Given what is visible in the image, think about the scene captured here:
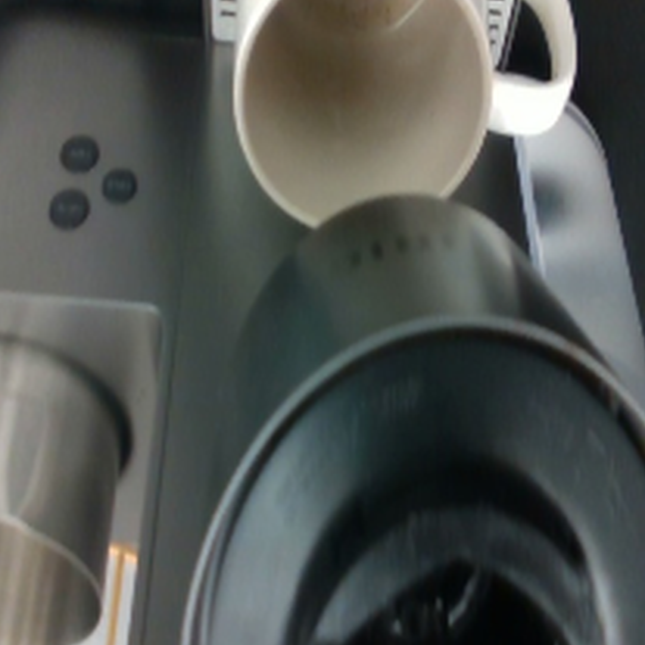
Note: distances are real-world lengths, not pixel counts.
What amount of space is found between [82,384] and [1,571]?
0.256 feet

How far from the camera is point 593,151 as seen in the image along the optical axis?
398mm

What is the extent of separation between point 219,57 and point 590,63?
0.190 m

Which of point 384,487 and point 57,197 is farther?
point 57,197

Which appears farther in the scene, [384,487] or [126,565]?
[126,565]

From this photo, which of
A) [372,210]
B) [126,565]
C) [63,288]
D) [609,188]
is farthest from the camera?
[126,565]

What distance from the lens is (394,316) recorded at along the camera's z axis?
0.143 metres

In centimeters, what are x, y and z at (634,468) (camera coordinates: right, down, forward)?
(6.0, 1.9, 14.9)

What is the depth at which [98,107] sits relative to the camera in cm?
35.3

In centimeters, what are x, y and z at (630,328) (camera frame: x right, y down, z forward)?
(14.4, 0.2, 35.9)

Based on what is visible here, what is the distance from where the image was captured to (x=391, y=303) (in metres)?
0.148

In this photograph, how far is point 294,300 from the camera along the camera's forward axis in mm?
170

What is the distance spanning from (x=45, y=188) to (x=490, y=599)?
0.754 ft

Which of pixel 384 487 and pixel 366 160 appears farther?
pixel 366 160

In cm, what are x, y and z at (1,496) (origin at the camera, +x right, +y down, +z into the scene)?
(-12.3, 4.4, 29.6)

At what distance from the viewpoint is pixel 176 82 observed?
36.6 centimetres

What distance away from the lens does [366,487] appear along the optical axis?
0.468 feet

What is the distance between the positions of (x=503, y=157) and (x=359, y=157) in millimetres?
77

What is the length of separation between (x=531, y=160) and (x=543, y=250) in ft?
0.107

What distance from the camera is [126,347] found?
32.0 cm

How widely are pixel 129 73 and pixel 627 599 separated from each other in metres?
0.285

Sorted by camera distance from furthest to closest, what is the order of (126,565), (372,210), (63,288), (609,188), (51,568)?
(126,565)
(609,188)
(51,568)
(63,288)
(372,210)

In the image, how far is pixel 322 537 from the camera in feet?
0.473
